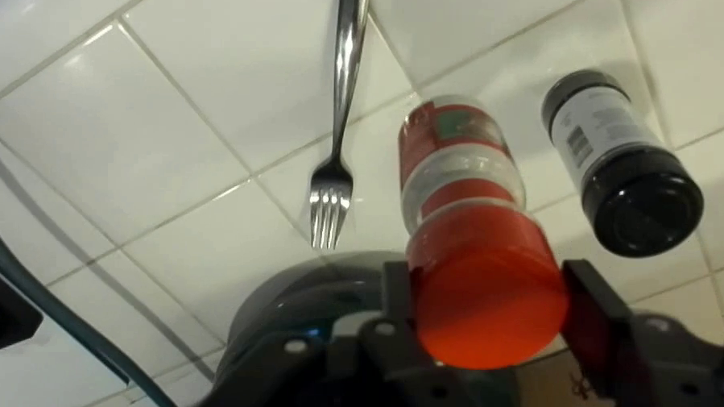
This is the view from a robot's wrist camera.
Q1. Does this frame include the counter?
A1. Yes.

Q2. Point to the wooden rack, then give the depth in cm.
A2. Not found.

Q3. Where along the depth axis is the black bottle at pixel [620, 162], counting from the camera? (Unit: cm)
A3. 24.2 centimetres.

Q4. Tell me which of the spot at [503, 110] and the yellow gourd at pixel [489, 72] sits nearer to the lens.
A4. Yellow gourd not found.

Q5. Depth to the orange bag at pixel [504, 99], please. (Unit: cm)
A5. Can't see any orange bag.

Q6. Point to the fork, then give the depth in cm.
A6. [346, 68], 30.7 centimetres

